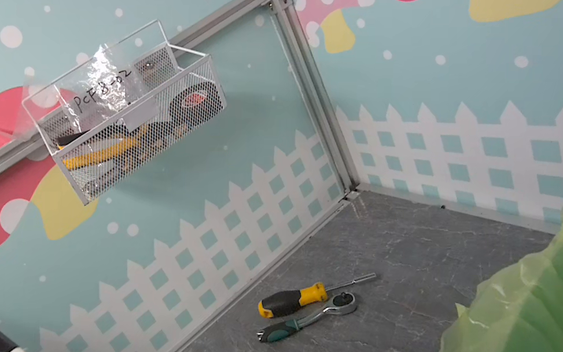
Looking at this photo, what's the depth of the surface at (531,71)? Round it. 22 inches
How far from the surface at (222,24) is the surface at (453,157)? Round it. 17 inches
How far apart are the surface at (139,300) and the surface at (95,80) in real space, point to point? Round it. 15 inches
Of the surface at (95,80) and the surface at (222,24), which one is farther from the camera? the surface at (222,24)
Looking at this photo, what's the depth of the surface at (139,300)? Round it. 27 inches
What is the distance between the camera and the surface at (513,229)? Round it. 25 inches
